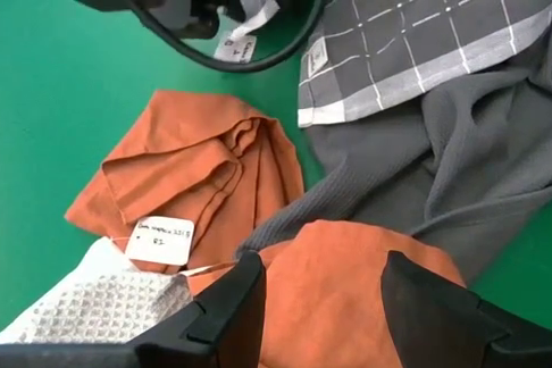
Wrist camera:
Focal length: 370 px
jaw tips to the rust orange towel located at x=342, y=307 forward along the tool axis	6 centimeters
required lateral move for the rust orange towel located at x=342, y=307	Right
